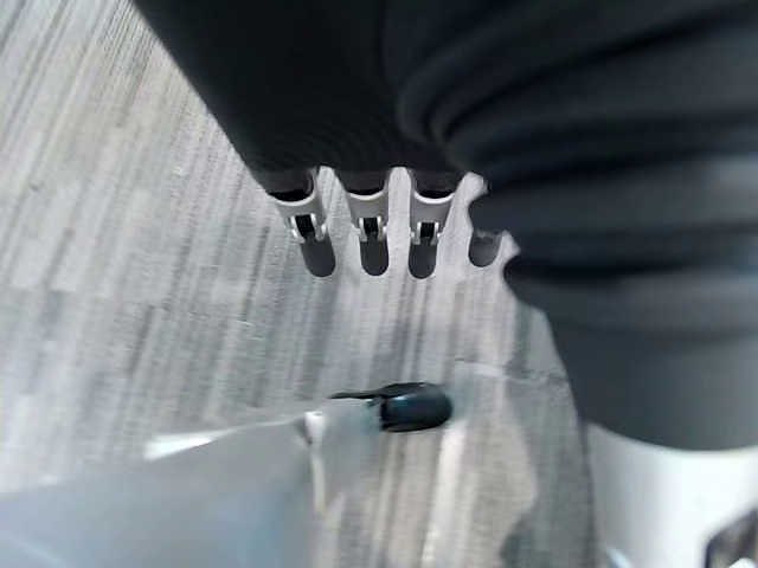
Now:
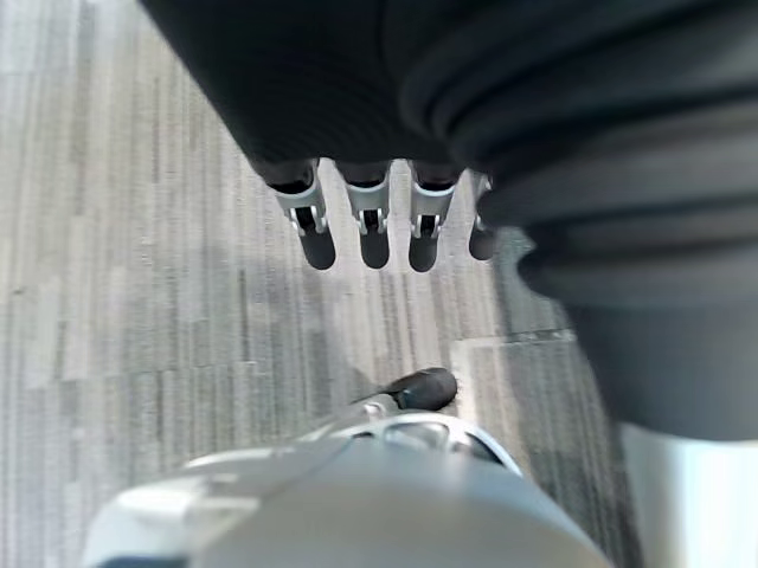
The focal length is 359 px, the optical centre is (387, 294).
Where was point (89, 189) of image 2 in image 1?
[137, 105]
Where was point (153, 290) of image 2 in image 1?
[171, 223]
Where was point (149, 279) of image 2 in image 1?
[170, 211]
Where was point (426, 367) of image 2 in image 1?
[425, 380]
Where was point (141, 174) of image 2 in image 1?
[193, 105]
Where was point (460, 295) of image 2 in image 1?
[480, 315]
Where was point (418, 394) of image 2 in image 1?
[410, 405]
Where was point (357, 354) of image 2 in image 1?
[358, 345]
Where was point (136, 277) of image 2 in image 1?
[157, 205]
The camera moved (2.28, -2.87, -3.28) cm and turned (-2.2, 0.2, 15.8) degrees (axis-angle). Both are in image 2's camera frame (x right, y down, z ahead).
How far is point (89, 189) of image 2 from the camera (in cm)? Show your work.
Same point in image 1: (137, 105)
Lens distortion: small
With the camera's turn undone = (137, 105) rotated by (2.2, -0.2, -15.8) degrees = (86, 164)
Parallax in y = 164 - 189 = -25 px
Pixels from centre = 164 - 294 = -130 px
Depth = (focal length * move down - pixels from centre * move ahead) / parallax = (359 * (-2.87) - (-130) * (-3.28)) / (-25) = (-1030.33 - 426.4) / (-25) = -1456.73 / (-25) = 58.3 cm
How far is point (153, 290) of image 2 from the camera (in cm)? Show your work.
Same point in image 1: (171, 223)
Lens distortion: small
With the camera's turn undone = (171, 223) rotated by (2.2, -0.2, -15.8) degrees = (155, 271)
Parallax in y = 271 - 290 = -19 px
Pixels from centre = 271 - 294 = -23 px
Depth = (focal length * move down - pixels from centre * move ahead) / parallax = (359 * (-2.87) - (-23) * (-3.28)) / (-19) = (-1030.33 - 75.44) / (-19) = -1105.77 / (-19) = 58.2 cm
